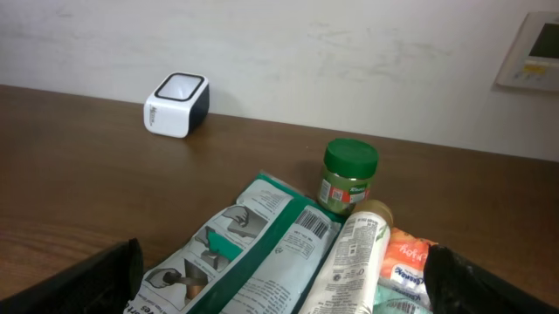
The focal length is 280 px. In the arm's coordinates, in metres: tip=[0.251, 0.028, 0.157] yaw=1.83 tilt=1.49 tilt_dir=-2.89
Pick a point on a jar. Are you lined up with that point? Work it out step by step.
Jar: pixel (350, 155)
Spot straight below the gripper: below the picture
Error right in the picture: about 0.094 m
Error up in the picture: about 0.235 m
Picture right, in the arm's axes = (cos(yaw), sin(yaw)) = (cos(1.83), sin(1.83)) = (-0.256, 0.967)
Picture up, in the arm's axes = (-sin(yaw), cos(yaw)) = (-0.967, -0.256)
Move = error right * picture right + error up * picture up = 0.094 * (-0.256, 0.967) + 0.235 * (-0.967, -0.256) = (-0.251, 0.031) m
Target = tip + move = (0.251, 0.028) + (-0.251, 0.031) = (0.000, 0.059) m
Length of the move = sqrt((-0.251)^2 + 0.031^2) = 0.253 m
Lined up (within 0.02 m)? 0.253 >= 0.02, so no
